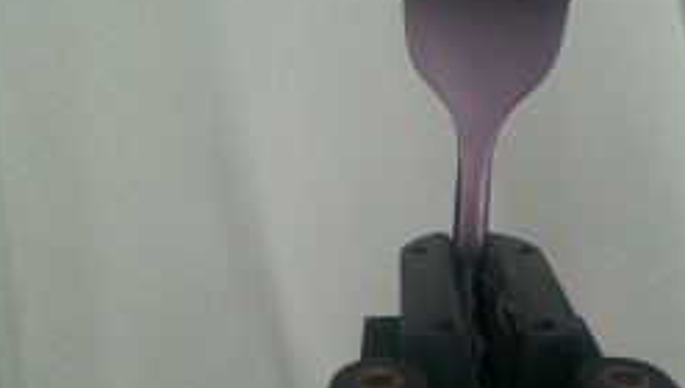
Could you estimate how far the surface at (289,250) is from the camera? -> 20 cm.
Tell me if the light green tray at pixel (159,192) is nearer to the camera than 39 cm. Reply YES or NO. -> YES
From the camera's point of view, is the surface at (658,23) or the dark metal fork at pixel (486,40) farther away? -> I think the surface at (658,23).
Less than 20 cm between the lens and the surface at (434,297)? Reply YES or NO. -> YES
